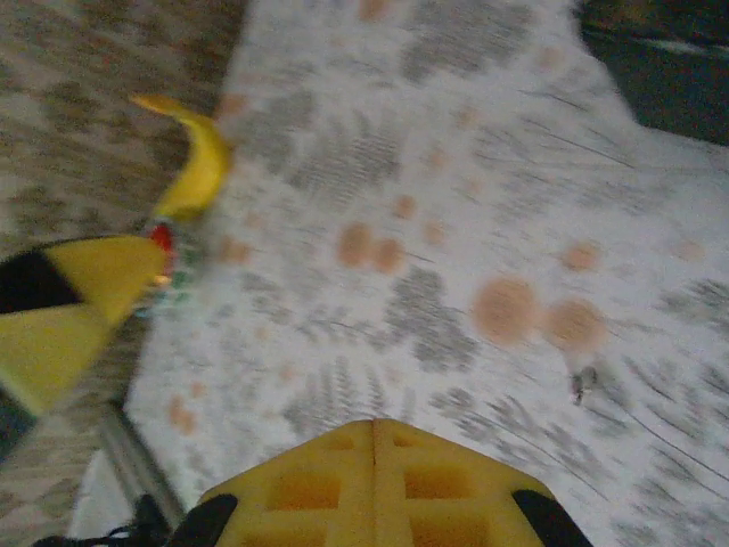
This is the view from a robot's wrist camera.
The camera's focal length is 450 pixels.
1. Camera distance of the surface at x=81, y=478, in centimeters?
about 69.2 centimeters
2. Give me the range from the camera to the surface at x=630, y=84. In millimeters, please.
about 196 millimeters
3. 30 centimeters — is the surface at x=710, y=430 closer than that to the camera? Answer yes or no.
yes
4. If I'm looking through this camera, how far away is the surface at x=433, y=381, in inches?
about 11.6 inches
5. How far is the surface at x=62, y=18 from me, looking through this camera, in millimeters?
about 550 millimeters
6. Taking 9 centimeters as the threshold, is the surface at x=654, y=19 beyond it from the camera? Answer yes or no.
yes
